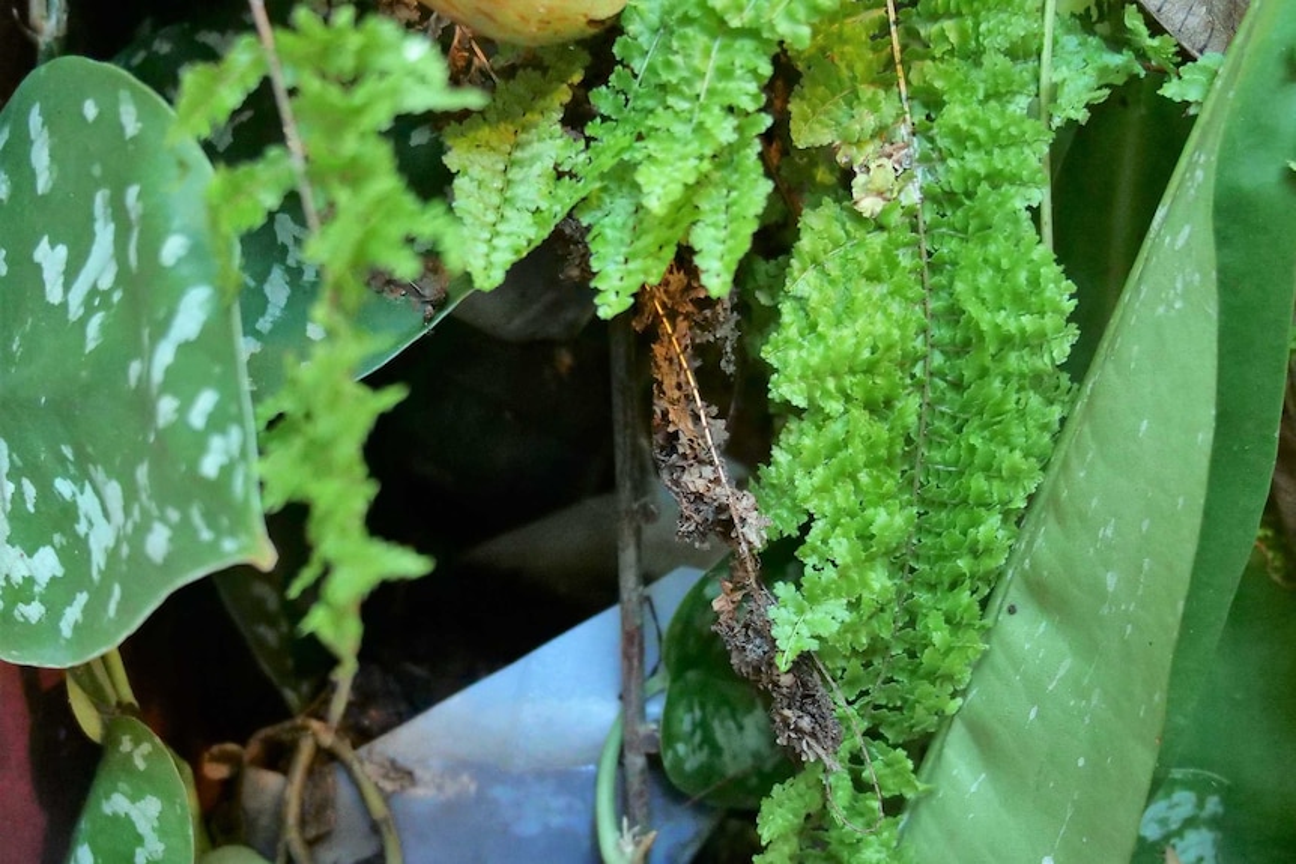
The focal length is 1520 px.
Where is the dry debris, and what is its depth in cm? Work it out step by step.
Position in the image: (725, 508)
Endpoints: (657, 287), (802, 761)
Apparent span = √((802 - 657)² + (761 - 287)²) = 496 px
Physical span ≈ 8.6 cm
Depth = focal length · physical span / apparent span = 1520 · 8.6 / 496 = 26.4 cm
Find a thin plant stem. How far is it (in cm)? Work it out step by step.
Position in the image: (629, 571)
Endpoints: (624, 314), (638, 824)
Apparent span = √((638 - 624)² + (824 - 314)²) = 510 px
Physical span ≈ 10.6 cm
Depth = focal length · physical span / apparent span = 1520 · 10.6 / 510 = 31.6 cm
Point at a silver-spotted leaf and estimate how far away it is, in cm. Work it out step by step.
Position in the image: (287, 227)
Endpoints: (182, 23), (381, 365)
Apparent span = √((381 - 182)² + (365 - 23)²) = 396 px
Physical span ≈ 6.6 cm
Depth = focal length · physical span / apparent span = 1520 · 6.6 / 396 = 25.3 cm
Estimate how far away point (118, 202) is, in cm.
21.6
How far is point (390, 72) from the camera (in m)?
0.195
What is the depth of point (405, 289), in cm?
25.0
